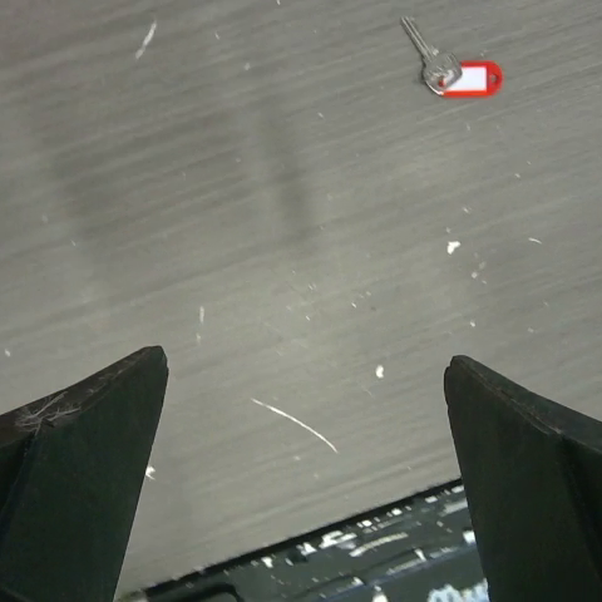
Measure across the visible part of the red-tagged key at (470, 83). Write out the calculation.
True size ≈ 2.2 cm
Endpoints: (470, 62), (470, 97)
Size in the image = 97 - 62 = 35 px
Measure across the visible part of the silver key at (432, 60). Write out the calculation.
True size ≈ 5.0 cm
Endpoints: (402, 24), (452, 84)
Size in the image = √((452 - 402)² + (84 - 24)²) = 78 px
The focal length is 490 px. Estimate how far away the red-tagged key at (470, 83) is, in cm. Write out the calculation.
Depth = focal length × true size / size in the image = 490 × 2.2 / 35 = 30.8 cm
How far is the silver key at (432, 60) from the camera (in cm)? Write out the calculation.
Depth = focal length × true size / size in the image = 490 × 5.0 / 78 = 31.4 cm
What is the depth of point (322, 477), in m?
0.387
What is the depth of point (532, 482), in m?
0.090
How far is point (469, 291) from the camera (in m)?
0.365
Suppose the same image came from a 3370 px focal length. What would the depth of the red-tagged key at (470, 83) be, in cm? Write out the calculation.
Depth = focal length × true size / size in the image = 3370 × 2.2 / 35 = 211.8 cm
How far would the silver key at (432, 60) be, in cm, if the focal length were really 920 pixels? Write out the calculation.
Depth = focal length × true size / size in the image = 920 × 5.0 / 78 = 59.0 cm
